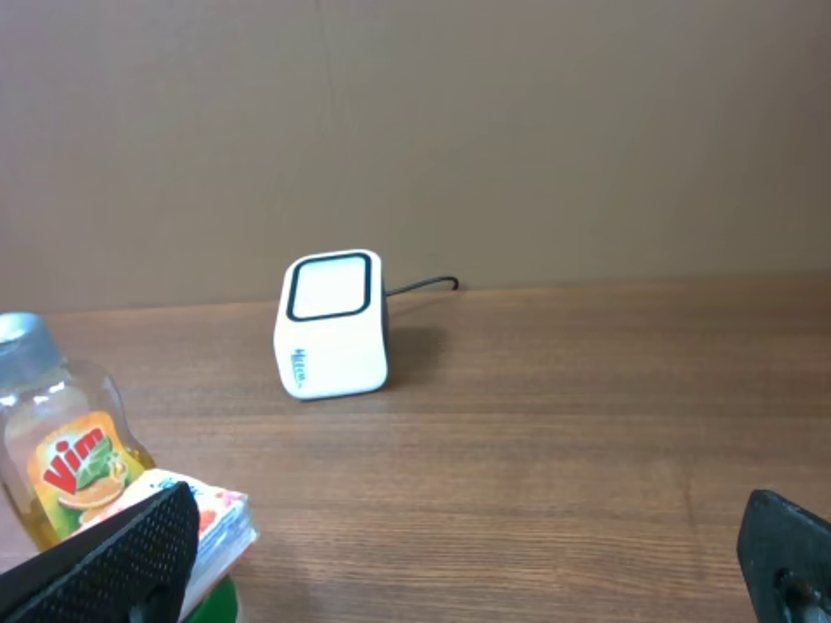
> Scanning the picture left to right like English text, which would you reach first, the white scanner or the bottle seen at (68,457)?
The bottle.
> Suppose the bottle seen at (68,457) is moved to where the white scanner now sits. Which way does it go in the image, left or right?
Right.
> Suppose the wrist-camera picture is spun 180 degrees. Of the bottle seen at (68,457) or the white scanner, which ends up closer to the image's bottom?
The white scanner.
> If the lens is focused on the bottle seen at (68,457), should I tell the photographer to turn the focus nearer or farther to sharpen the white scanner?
Farther.
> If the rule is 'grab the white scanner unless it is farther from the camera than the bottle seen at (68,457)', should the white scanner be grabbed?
No.
